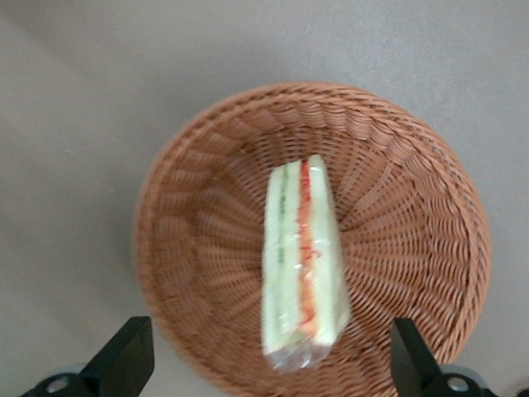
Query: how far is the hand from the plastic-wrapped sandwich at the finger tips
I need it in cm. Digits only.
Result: 12.1
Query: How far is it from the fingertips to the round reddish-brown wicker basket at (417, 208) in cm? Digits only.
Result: 21.9
